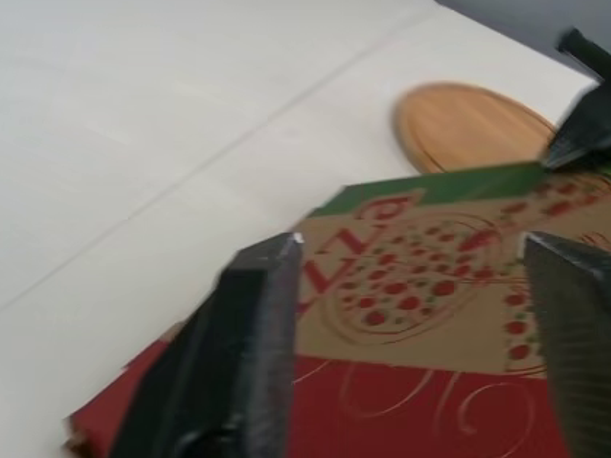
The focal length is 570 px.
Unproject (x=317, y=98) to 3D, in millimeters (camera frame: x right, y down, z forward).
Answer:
(13, -122, 529)

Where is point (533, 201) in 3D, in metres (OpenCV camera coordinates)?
(0.101, -0.012, 0.244)

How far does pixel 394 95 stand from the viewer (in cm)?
56.0

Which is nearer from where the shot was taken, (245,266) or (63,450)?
(245,266)

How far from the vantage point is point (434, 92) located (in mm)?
558

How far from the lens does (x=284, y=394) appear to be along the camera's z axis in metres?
0.080

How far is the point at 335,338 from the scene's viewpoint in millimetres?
243

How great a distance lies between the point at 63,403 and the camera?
0.295 m

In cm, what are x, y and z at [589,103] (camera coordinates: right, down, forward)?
(12.5, -5.5, 23.5)

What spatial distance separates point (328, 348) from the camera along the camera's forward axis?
23.9 centimetres

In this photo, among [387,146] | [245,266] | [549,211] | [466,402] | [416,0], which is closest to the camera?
[245,266]

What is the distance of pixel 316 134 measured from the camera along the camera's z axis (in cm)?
48.9

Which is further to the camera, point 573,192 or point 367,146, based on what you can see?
point 367,146

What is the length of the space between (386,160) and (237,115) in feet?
0.431

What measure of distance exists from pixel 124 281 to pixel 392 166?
237mm

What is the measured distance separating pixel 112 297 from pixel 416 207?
0.182 metres

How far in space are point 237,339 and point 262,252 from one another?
0.073 ft

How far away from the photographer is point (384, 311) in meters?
0.241

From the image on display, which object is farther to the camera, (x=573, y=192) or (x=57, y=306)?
(x=57, y=306)

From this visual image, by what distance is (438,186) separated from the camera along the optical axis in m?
0.304

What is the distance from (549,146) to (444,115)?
305mm

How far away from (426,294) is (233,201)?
8.33 inches

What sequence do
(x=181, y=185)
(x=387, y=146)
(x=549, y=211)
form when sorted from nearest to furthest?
(x=549, y=211) < (x=181, y=185) < (x=387, y=146)
